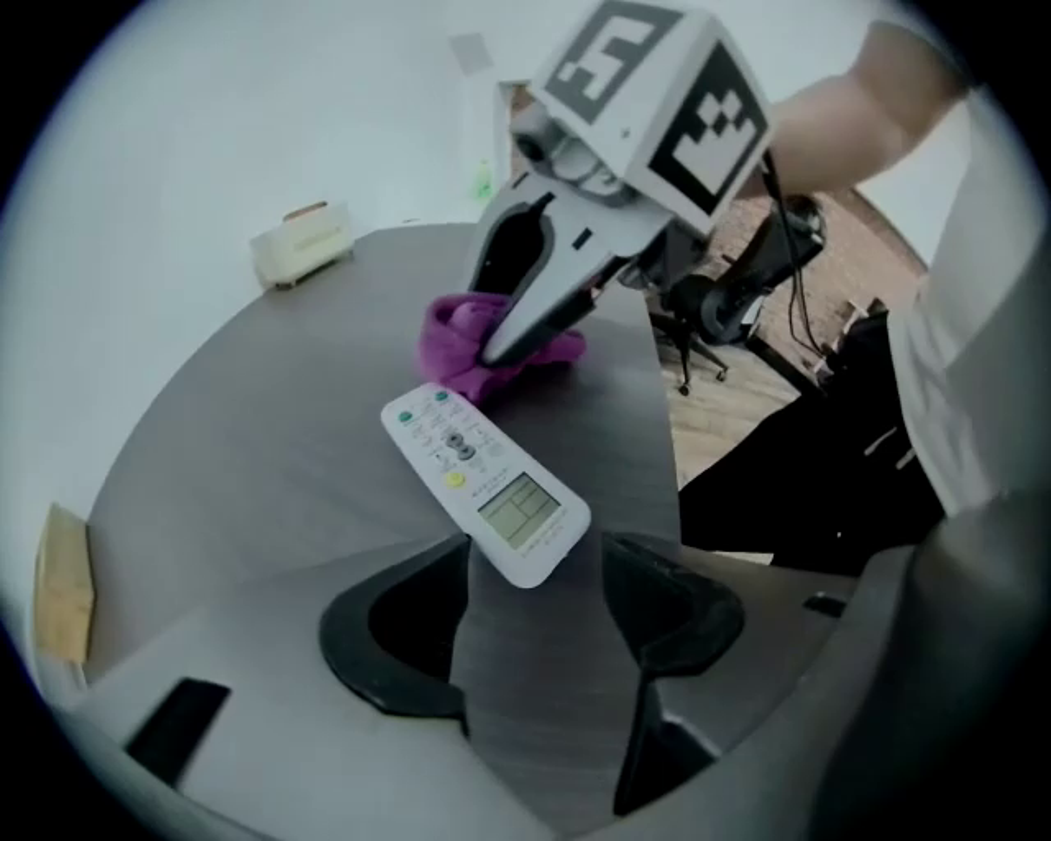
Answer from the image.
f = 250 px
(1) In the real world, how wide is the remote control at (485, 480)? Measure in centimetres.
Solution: 4.9 cm.
